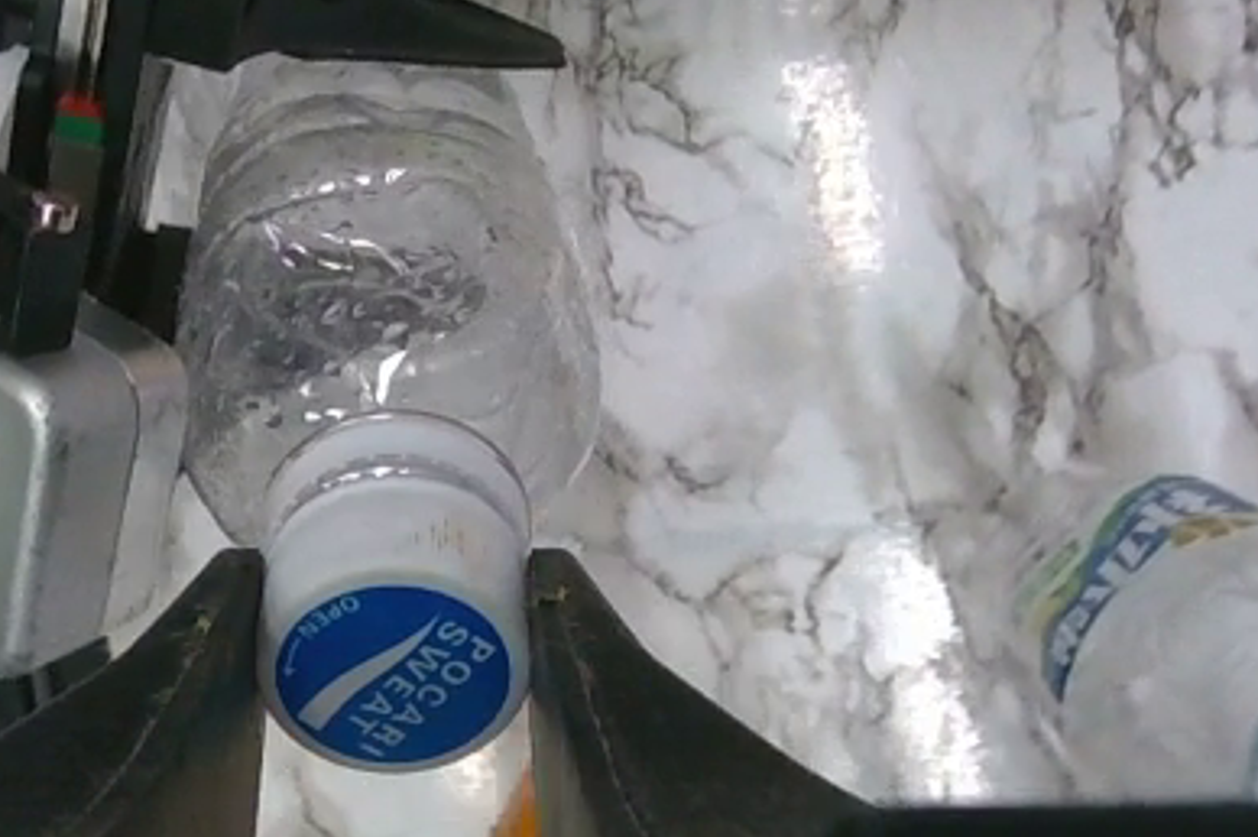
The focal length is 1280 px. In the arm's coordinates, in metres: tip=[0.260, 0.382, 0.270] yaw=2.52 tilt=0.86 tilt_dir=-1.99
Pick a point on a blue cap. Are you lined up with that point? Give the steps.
Blue cap: pixel (390, 669)
Spot straight below the gripper: (400, 577)
Error right in the image: about 0.005 m
Error up in the image: about -0.007 m
Image right, in the arm's axes = (cos(yaw), sin(yaw)) = (cos(2.52), sin(2.52)) = (-0.813, 0.582)
Image up, in the arm's axes = (-sin(yaw), cos(yaw)) = (-0.582, -0.813)
Move = error right * image right + error up * image up = 0.005 * (-0.813, 0.582) + (-0.007) * (-0.582, -0.813) = (0.000, 0.009) m
Goal = tip + move = (0.260, 0.382) + (0.000, 0.009) = (0.260, 0.391) m
Distance to move = sqrt(0.000^2 + 0.009^2) = 0.009 m
Lined up (within 0.02 m)? 0.009 < 0.02, so yes
